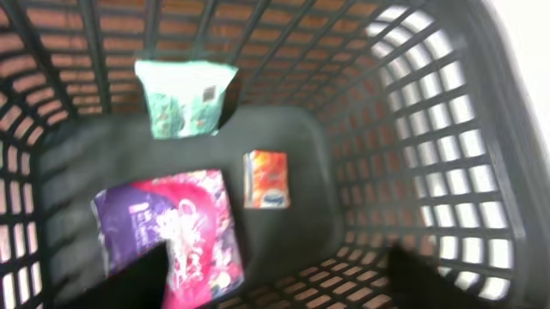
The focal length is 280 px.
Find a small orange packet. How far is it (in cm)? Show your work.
Position in the image: (264, 178)
Opposite edges: (265, 150), (266, 207)
Size in the image = √((266 - 265)² + (207 - 150)²) = 57 px
True size ≈ 7.4 cm
Distance from the camera = focal length × true size / size in the image = 280 × 7.4 / 57 = 36.4 cm
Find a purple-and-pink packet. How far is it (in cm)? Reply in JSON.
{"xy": [172, 232], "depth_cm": 26.3}
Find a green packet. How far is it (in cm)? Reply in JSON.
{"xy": [186, 97], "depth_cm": 25.9}
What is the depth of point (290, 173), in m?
0.40
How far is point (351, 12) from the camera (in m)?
0.23
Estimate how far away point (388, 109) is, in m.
0.33
